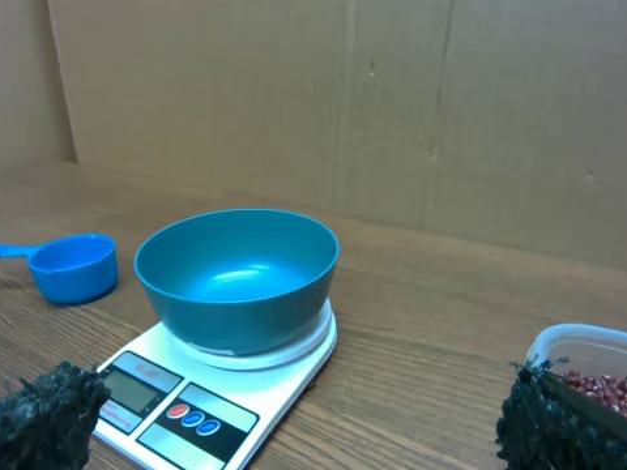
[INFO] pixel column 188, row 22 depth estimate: 710 millimeters
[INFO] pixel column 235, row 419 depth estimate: 296 millimeters
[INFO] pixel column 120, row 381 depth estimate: 329 millimeters
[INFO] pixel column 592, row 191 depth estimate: 526 millimeters
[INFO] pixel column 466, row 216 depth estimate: 608 millimeters
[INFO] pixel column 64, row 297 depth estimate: 444 millimeters
